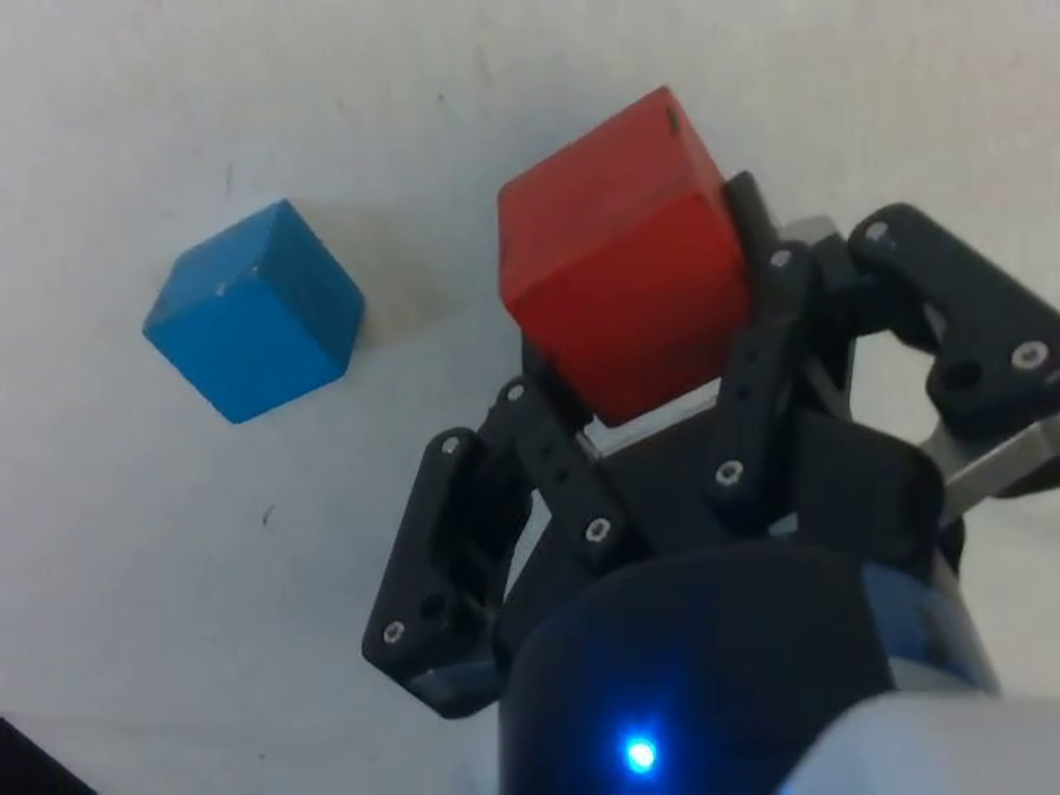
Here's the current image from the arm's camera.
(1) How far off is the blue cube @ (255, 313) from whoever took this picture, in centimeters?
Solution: Approximately 33.2 cm
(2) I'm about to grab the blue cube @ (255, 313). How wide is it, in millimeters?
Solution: Approximately 67 mm
